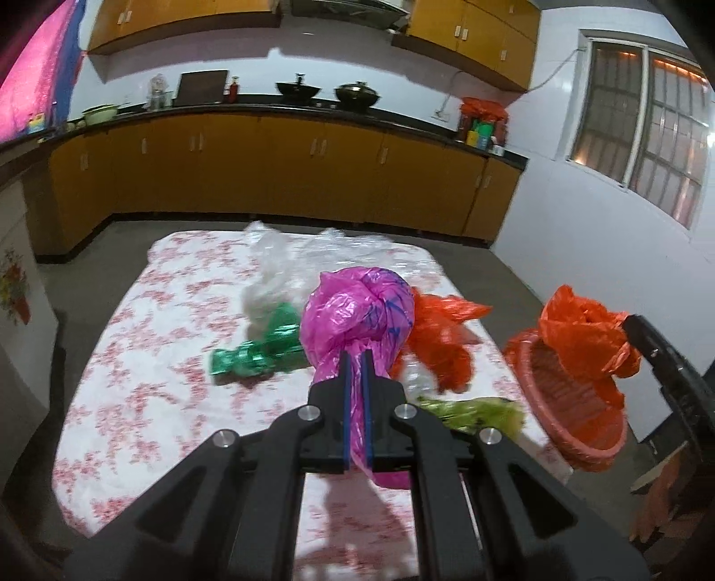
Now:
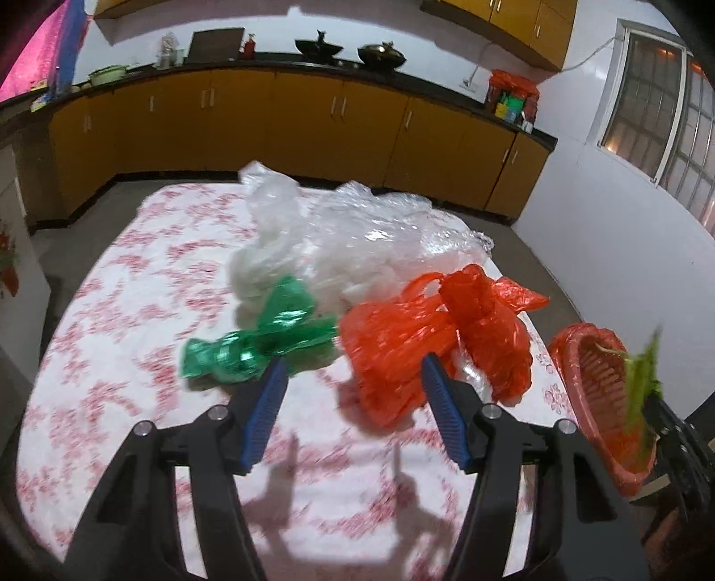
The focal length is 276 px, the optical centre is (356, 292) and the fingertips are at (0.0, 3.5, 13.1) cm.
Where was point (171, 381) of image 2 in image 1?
[201, 380]
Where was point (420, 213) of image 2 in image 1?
[381, 251]
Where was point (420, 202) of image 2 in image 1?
[383, 241]
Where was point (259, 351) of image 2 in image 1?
[266, 354]
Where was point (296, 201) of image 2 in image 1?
[287, 250]
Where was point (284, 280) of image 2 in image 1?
[281, 305]
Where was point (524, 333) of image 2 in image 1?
[471, 337]
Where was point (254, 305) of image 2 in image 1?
[260, 325]
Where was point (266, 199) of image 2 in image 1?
[265, 250]
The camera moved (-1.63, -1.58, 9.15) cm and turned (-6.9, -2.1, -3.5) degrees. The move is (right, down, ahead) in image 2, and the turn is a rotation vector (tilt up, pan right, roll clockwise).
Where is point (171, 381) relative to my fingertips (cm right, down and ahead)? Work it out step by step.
In image 1: (201, 380)
Lens distortion: too large to triangulate
Depth by eye ≈ 16.4 cm
Right of the camera ≈ -13.8 cm
Down from the camera ≈ 6.7 cm
Offset = (right, down, depth) − fingertips = (-13.8, 6.7, 16.4) − (0.0, 3.5, 13.1) = (-13.8, 3.2, 3.3) cm
If I closed now, would that point be between the fingertips? no
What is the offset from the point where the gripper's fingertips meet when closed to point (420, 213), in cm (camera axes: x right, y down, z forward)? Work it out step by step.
In image 1: (381, 251)
Lens distortion: too large to triangulate
Depth by eye ≈ 31.0 cm
Right of the camera ≈ 7.6 cm
Down from the camera ≈ -9.4 cm
Offset = (right, down, depth) − fingertips = (7.6, -9.4, 31.0) − (0.0, 3.5, 13.1) = (7.6, -12.9, 17.9) cm
If I closed now, would that point be between the fingertips? no
